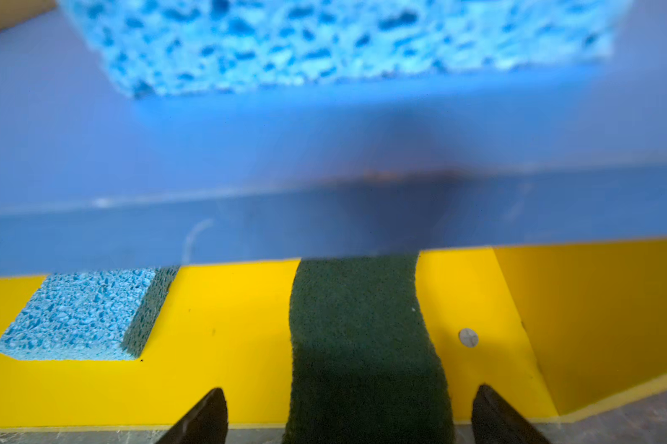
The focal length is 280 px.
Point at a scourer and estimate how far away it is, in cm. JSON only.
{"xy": [368, 437], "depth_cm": 11.1}
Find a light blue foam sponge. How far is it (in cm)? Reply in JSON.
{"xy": [88, 316], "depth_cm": 16.3}
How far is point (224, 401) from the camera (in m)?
0.095
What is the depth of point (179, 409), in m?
0.144
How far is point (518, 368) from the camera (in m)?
0.141
